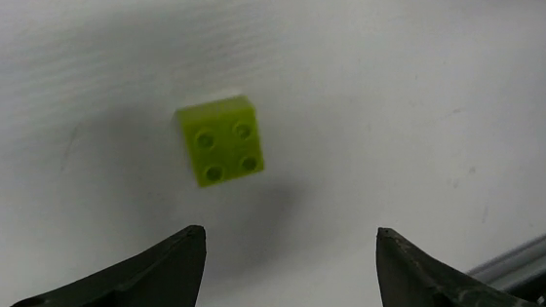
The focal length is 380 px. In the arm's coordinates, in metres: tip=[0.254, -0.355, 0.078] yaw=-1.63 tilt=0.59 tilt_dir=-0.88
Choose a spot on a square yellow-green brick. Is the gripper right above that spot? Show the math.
Square yellow-green brick: pixel (219, 130)
Spot straight below the gripper: (242, 175)
Gap right in the picture ≈ -0.013 m
Gap up in the picture ≈ 0.032 m
Picture right, in the arm's axes = (cos(yaw), sin(yaw)) = (cos(-1.63), sin(-1.63)) = (-0.059, -0.998)
Picture up, in the arm's axes = (-sin(yaw), cos(yaw)) = (0.998, -0.059)
Move = gap right × picture right + gap up × picture up = -0.013 × (-0.059, -0.998) + 0.032 × (0.998, -0.059) = (0.033, 0.011) m
Goal = tip + move = (0.254, -0.355) + (0.033, 0.011) = (0.287, -0.344) m
Length of the move = √(0.033² + 0.011²) = 0.035 m
Lined up (within 0.02 m)? 0.035 ≥ 0.02, so no
